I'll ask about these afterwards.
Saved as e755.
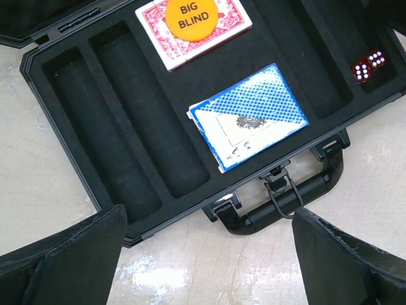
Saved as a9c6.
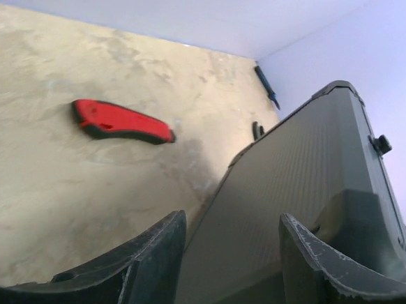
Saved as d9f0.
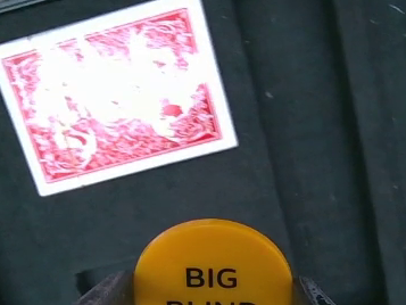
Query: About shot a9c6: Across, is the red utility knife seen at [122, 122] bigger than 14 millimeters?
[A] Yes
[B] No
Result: A
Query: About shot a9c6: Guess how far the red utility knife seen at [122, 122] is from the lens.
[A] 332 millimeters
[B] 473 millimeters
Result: A
